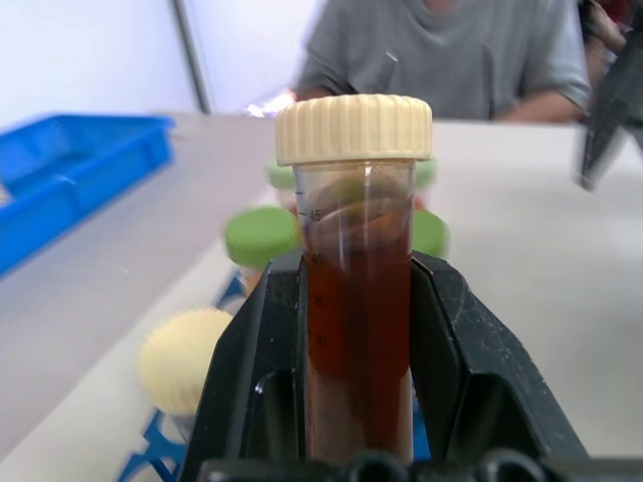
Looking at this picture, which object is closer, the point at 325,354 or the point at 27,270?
the point at 325,354

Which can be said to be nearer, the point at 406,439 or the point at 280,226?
the point at 406,439

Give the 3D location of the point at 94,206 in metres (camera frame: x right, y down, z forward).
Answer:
(-0.260, -0.041, 0.454)

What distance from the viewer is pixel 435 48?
764 millimetres

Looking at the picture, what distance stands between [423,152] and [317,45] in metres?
0.91

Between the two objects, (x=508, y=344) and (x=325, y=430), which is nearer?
(x=508, y=344)

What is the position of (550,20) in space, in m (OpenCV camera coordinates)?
(0.424, -0.409, 0.721)

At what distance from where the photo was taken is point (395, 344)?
8.4 cm

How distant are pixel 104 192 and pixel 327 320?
0.47 metres

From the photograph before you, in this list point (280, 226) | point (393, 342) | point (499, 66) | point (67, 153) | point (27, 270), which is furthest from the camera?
point (499, 66)

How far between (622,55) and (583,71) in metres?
0.77

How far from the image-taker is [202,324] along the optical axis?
138mm

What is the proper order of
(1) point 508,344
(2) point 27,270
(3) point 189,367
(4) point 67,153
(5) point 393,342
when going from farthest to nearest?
(4) point 67,153 > (2) point 27,270 > (3) point 189,367 > (5) point 393,342 > (1) point 508,344

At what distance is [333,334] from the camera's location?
0.08 meters

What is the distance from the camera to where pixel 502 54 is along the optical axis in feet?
2.47

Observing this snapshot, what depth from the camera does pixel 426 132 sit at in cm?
7.8

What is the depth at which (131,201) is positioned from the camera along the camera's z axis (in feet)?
1.57

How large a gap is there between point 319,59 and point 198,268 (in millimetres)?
731

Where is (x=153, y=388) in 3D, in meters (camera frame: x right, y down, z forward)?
(-0.051, 0.045, 0.120)

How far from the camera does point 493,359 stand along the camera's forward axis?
61 millimetres

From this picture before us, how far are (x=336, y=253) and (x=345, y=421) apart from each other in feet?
0.13

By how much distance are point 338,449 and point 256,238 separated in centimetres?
10.3

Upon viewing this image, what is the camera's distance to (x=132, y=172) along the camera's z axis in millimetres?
502
